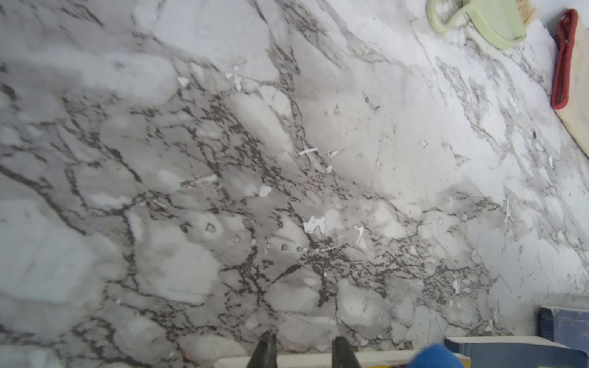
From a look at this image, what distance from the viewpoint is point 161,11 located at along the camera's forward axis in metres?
0.106

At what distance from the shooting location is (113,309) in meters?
0.085

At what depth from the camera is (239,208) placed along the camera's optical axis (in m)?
0.109

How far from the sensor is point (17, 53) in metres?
0.084

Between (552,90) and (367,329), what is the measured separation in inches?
13.12

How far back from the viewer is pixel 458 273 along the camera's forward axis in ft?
0.563

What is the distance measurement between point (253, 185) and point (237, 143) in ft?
0.060

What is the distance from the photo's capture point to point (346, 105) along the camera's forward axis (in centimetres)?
14.4

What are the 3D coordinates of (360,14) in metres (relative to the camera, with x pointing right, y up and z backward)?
(0.039, 0.094, -0.158)

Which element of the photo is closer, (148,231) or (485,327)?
(148,231)

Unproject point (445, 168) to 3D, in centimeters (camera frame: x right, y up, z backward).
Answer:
(10.6, 0.9, -17.9)

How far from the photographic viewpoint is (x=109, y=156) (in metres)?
0.091

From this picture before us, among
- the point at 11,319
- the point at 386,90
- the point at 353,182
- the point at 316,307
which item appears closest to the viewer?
the point at 11,319

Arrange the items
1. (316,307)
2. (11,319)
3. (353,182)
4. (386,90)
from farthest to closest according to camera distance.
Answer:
(386,90) > (353,182) > (316,307) > (11,319)

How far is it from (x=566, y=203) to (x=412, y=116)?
249mm

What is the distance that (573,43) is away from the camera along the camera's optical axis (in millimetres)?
289

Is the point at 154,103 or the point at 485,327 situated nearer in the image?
the point at 154,103

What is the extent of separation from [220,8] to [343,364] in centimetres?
13.9

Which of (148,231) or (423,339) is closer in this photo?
(148,231)

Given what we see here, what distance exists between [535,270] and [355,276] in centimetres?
20.9

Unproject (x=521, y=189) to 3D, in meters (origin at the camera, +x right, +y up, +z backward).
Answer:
(0.204, -0.005, -0.227)

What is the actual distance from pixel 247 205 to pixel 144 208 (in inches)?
1.53

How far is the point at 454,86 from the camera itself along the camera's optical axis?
7.70 inches
